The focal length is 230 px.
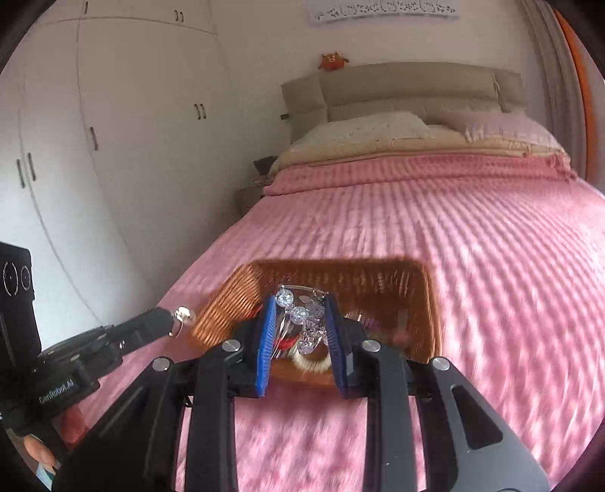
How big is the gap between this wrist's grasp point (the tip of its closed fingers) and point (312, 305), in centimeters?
0.8

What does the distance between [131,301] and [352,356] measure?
118.0cm

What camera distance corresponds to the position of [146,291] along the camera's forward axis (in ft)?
3.192

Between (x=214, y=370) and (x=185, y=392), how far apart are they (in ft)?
0.054

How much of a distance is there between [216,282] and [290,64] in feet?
5.623

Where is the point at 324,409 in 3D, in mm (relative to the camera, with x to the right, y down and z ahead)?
(24, 170, 199)

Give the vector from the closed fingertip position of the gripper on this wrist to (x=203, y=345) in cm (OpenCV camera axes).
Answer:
(-11.5, 7.9, 10.7)

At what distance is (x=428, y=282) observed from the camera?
0.784ft

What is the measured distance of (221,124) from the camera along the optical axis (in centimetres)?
154.3

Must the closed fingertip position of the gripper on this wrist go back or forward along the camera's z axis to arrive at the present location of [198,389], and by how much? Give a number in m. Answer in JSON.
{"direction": "back", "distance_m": 0.073}

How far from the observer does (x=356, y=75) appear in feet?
3.958

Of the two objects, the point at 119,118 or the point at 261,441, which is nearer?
the point at 261,441

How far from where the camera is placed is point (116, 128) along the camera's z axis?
0.761 meters

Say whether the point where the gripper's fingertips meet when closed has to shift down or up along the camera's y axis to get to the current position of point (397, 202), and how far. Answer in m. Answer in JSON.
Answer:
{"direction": "up", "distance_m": 0.156}

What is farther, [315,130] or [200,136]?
[200,136]

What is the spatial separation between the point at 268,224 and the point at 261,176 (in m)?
1.381

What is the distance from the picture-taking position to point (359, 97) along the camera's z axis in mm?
1264

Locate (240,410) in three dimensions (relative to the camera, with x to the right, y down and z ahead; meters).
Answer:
(-0.069, 0.188, 0.211)

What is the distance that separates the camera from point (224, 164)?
1.598 meters

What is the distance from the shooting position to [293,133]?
1551 mm

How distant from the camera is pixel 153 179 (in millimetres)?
1031

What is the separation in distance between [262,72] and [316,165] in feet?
3.796

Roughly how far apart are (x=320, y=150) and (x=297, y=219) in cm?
52.6

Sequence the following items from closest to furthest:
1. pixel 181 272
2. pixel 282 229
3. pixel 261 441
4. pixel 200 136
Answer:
pixel 261 441, pixel 282 229, pixel 181 272, pixel 200 136

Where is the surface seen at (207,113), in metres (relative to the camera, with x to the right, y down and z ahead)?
(-0.673, -0.953, 1.391)

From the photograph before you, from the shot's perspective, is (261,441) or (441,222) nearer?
(261,441)

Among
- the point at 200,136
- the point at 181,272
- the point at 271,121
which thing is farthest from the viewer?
the point at 271,121
